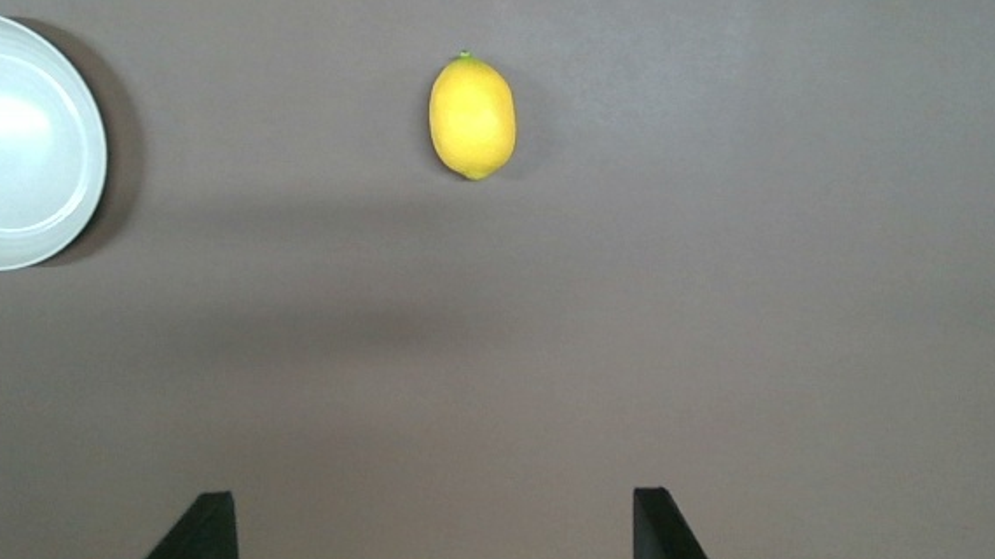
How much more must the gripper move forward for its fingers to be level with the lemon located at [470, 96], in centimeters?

33.2 centimeters

